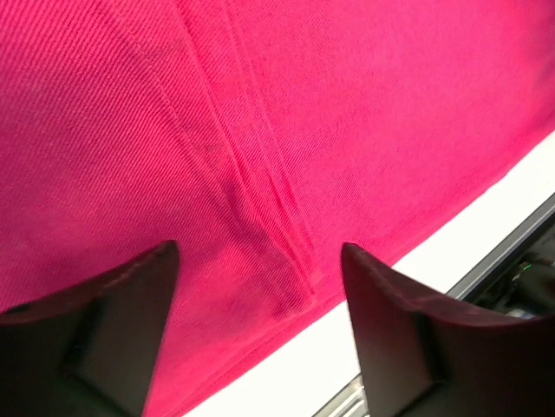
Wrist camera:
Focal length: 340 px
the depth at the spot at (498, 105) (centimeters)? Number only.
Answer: 25.7
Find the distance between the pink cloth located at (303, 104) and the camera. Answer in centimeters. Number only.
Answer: 17.4
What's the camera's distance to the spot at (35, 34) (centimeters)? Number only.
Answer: 11.1
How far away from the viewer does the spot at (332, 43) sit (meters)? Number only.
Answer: 0.170
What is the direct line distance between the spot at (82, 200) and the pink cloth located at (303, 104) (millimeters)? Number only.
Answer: 111
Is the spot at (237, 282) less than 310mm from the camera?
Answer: Yep.
